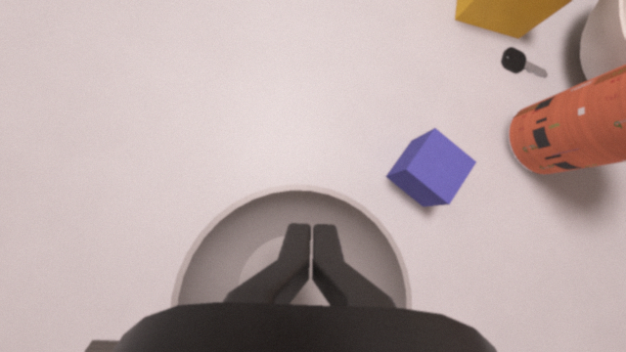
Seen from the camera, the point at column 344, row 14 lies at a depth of 8.7 in.
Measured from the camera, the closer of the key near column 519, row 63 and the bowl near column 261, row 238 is the bowl.
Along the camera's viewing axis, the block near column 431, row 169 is 7.2 in out.
